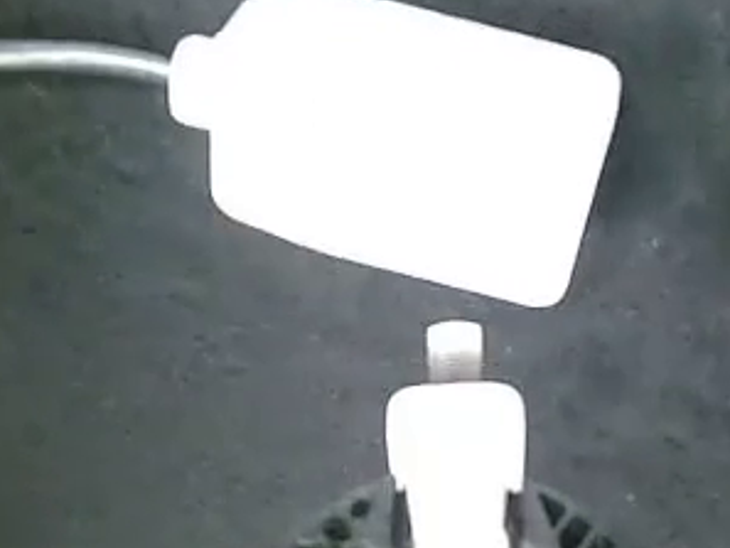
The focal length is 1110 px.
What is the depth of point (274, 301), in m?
0.177
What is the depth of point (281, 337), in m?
0.181
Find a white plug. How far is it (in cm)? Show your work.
Position in the image: (394, 138)
Edges: (169, 79), (595, 188)
Span in the image = sqrt((595 - 169)**2 + (188 - 79)**2) = 440 px
Physical span ~ 5.7 cm
Depth = focal length * physical span / span in the image = 1110 * 5.7 / 440 = 14.4 cm
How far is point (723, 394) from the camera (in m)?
0.182
